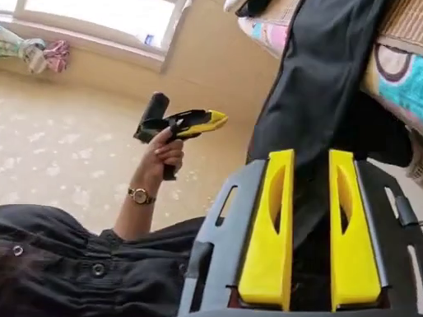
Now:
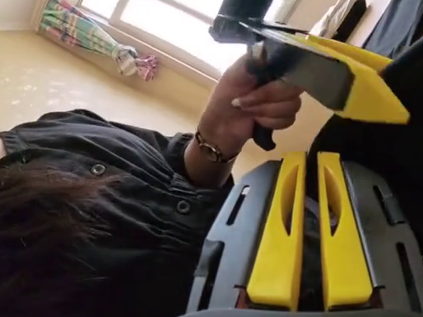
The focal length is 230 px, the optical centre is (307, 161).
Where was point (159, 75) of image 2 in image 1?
[71, 61]
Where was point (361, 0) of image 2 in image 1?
out of view
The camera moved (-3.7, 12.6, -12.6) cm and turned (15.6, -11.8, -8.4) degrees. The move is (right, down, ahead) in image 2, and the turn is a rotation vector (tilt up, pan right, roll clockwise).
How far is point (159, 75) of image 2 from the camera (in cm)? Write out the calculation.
Same point in image 1: (71, 61)
Lens distortion: too large to triangulate
Depth ≈ 151.7 cm
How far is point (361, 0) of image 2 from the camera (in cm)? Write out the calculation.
Same point in image 1: out of view, so can't triangulate
Depth ≈ 81.3 cm
